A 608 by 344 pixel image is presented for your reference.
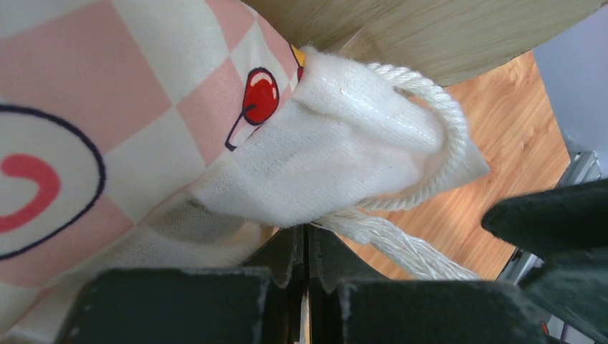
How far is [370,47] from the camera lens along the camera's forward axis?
0.10 meters

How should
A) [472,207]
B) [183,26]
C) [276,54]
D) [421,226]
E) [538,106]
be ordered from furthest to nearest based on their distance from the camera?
[538,106]
[472,207]
[421,226]
[276,54]
[183,26]

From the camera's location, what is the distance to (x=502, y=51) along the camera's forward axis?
0.08m

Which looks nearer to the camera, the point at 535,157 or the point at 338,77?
the point at 338,77

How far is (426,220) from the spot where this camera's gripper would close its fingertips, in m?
0.18

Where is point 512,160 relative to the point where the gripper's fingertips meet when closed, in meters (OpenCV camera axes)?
(0.237, -0.035, 0.208)

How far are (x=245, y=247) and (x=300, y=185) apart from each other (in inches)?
0.99

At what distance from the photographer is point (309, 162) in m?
0.08

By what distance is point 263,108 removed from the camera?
0.07 metres

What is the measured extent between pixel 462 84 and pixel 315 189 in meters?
0.29

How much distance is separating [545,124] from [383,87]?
16.72 inches

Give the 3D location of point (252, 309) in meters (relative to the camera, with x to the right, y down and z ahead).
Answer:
(-0.006, 0.014, 0.031)

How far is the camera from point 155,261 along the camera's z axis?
6.3cm

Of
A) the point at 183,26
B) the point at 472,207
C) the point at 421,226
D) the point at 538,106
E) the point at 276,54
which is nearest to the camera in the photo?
the point at 183,26

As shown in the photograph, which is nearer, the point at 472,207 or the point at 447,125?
the point at 447,125

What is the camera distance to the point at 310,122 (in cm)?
7.5

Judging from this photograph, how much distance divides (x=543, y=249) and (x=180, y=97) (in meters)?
0.13

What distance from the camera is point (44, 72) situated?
0.111 feet

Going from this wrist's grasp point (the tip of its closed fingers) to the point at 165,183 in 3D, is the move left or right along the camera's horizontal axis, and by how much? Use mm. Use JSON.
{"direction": "left", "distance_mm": 24}

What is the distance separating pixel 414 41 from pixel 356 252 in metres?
0.19

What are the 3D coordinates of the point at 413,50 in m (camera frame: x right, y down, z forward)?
(0.032, -0.039, 0.096)

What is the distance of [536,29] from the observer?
0.07 meters

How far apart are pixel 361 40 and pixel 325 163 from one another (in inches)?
1.94

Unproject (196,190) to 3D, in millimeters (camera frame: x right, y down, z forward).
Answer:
(-23, 3, 62)

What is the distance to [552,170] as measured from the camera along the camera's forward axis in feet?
1.32

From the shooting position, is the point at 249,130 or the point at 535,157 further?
the point at 535,157

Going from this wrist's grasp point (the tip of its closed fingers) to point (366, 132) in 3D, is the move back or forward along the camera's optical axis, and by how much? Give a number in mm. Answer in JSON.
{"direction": "back", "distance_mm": 70}
